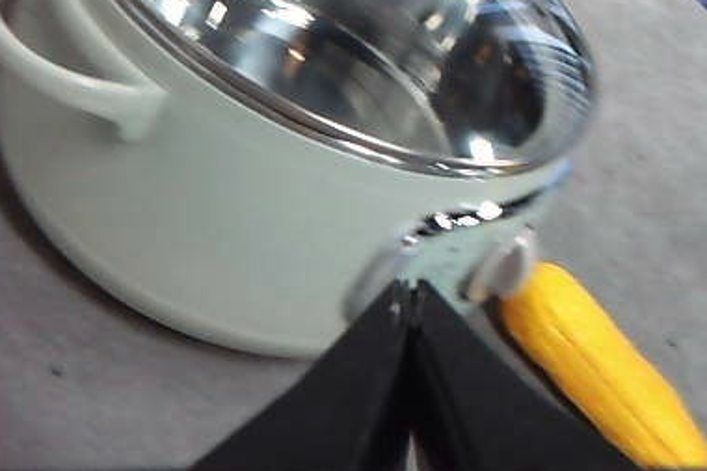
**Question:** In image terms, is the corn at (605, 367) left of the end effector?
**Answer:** No

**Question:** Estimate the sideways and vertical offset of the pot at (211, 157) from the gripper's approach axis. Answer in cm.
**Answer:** 6.6 centimeters to the left, 3.3 centimeters down

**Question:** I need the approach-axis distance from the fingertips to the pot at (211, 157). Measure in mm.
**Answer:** 154 millimeters

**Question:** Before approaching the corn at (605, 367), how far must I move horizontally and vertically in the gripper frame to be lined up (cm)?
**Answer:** 9.7 centimeters to the right, 18.3 centimeters down

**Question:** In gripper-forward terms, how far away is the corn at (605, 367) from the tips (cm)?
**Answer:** 24.9 centimeters

